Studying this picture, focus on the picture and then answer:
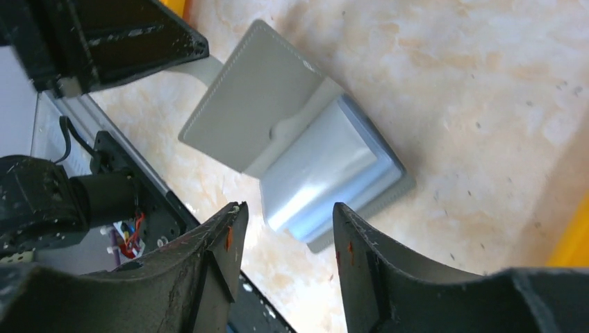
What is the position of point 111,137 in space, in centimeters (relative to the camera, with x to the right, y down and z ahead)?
(-24.5, -4.1, 39.8)

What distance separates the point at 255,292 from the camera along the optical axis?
29.4 centimetres

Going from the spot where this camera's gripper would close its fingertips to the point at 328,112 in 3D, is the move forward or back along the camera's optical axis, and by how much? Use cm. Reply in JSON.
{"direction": "forward", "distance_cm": 6.5}

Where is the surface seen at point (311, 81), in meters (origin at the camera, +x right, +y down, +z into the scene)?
(0.012, -0.060, 0.207)

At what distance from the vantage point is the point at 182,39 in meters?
0.187

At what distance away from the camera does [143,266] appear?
7.3cm

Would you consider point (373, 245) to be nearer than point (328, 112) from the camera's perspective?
Yes

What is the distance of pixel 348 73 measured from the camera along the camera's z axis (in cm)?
21.5

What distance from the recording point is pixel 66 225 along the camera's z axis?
28.7cm

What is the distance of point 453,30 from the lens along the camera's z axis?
6.95 inches

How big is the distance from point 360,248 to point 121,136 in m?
0.390

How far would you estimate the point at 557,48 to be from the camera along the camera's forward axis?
0.153 meters

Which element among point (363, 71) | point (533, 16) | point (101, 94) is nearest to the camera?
point (533, 16)

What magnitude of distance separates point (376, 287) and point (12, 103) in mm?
654

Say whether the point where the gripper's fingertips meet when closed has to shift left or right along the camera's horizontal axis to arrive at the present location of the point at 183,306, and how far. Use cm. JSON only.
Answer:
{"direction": "left", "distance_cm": 2.3}

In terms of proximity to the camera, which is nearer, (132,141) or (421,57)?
(421,57)

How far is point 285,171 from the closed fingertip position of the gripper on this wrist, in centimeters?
8.1

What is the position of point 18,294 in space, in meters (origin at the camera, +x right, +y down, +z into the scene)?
(-0.030, 0.014, 0.033)

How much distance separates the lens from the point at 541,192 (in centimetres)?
16.4

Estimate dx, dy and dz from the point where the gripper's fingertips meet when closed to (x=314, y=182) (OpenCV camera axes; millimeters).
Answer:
(18, -11, 60)

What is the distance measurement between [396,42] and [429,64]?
26 millimetres

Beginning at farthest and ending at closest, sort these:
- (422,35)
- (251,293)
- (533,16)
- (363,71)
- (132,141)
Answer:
(132,141) > (251,293) > (363,71) > (422,35) > (533,16)

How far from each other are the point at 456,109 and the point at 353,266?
128mm

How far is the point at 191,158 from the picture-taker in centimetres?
32.1

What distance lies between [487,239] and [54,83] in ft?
0.799

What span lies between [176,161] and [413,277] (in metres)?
0.317

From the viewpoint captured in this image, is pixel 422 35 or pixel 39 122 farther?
pixel 39 122
